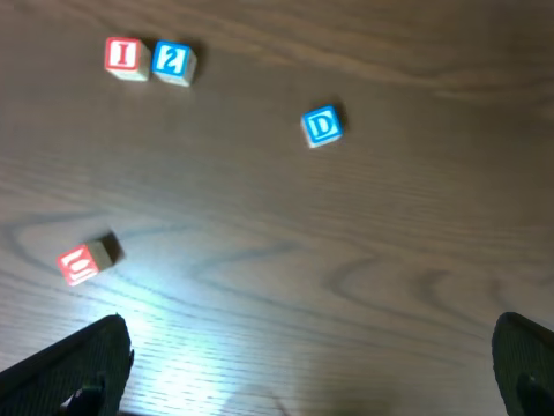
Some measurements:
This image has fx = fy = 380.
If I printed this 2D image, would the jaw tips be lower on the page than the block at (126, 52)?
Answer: Yes.
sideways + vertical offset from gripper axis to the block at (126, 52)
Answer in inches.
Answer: 6.6 in left / 2.3 in up.
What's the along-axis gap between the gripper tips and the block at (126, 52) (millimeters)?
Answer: 297 mm.
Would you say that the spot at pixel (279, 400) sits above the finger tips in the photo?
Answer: No.
